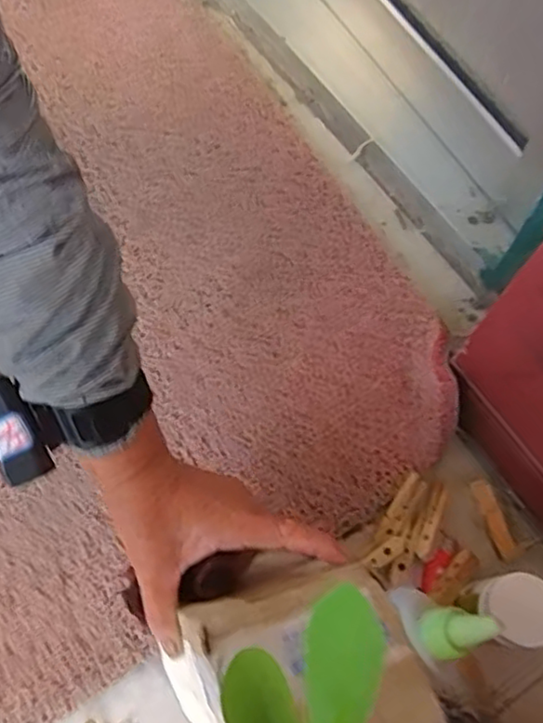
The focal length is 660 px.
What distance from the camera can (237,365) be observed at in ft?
2.079

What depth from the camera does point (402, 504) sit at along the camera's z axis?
581mm

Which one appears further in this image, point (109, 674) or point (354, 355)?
point (354, 355)

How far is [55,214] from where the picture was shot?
0.341 meters

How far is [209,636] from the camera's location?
0.365 m

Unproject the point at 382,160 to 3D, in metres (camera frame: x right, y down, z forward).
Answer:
(0.120, -0.217, 0.709)

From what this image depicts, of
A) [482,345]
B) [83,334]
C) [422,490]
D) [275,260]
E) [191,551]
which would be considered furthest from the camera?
[275,260]

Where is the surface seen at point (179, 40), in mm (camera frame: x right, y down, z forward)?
(-110, -385, 779)

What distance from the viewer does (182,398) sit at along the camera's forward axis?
2.040 feet

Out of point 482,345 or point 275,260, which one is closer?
point 482,345

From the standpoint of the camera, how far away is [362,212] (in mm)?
712

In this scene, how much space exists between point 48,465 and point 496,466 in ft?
1.287

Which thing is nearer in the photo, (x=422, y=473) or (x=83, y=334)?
(x=83, y=334)

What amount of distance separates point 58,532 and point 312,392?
0.862 feet

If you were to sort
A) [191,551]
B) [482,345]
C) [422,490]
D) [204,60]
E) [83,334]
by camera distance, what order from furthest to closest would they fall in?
[204,60] → [422,490] → [482,345] → [191,551] → [83,334]

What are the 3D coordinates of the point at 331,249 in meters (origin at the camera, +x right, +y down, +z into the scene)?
(0.062, -0.116, 0.677)

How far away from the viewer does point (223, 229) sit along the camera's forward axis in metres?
0.688

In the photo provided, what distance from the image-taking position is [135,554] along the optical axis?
16.83 inches

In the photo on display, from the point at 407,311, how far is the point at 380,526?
20.6cm

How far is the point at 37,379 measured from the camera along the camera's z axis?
379 mm

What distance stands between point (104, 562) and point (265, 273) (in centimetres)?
31.5

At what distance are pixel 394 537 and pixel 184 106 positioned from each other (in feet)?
1.707

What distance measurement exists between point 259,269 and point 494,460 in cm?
28.9
